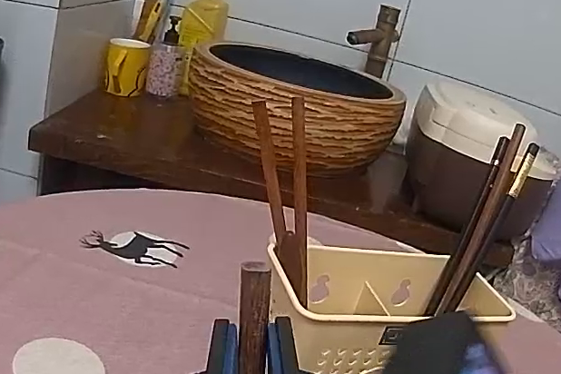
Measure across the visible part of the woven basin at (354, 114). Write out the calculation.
True size ≈ 33.8 cm
Edge pixels: (190, 84), (393, 134)
Size in pixels = √((393 − 190)² + (134 − 84)²) = 209 px
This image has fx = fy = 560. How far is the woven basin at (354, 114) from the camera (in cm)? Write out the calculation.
Distance = focal length × true size / size in pixels = 560 × 33.8 / 209 = 90.6 cm
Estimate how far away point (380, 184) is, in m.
0.935
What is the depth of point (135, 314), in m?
0.475
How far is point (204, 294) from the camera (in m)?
0.529
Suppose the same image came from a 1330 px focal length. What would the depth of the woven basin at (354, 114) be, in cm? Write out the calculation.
Distance = focal length × true size / size in pixels = 1330 × 33.8 / 209 = 215.1 cm
